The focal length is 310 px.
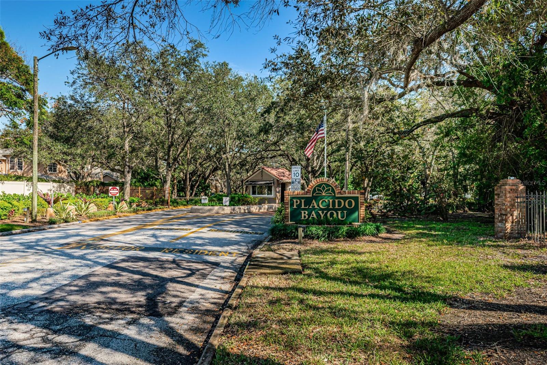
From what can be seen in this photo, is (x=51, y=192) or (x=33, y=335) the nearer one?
(x=33, y=335)

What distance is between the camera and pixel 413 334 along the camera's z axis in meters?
3.60

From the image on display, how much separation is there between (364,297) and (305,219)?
6.69 m

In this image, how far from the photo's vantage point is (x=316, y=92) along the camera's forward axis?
32.7 ft

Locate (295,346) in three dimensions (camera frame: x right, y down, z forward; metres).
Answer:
(0.24, 1.82, 3.40)

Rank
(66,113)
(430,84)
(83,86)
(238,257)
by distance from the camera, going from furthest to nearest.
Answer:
(66,113) > (83,86) > (430,84) > (238,257)

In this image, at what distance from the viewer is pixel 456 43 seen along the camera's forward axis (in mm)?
8023

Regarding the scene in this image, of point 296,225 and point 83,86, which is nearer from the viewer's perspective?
point 296,225

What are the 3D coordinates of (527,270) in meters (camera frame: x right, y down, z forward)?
(5.12, 1.77, 6.17)

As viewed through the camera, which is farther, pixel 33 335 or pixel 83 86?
pixel 83 86

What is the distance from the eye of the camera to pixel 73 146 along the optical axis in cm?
2995

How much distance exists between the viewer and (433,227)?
13305 millimetres

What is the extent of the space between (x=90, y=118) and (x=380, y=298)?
29.7 meters

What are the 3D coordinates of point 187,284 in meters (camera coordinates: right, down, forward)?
(-1.66, 1.98, 5.94)

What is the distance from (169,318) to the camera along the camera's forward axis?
14.4 ft

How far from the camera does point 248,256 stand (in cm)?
864

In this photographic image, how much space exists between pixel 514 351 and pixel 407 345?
3.43 ft

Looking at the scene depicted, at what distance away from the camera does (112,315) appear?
4.45 m

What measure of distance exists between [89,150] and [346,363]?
3185 cm

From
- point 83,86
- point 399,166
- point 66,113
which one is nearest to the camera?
point 399,166

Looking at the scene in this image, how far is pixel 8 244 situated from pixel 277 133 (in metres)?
19.1

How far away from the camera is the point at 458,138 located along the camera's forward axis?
1529 cm

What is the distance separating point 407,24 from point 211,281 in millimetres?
6954
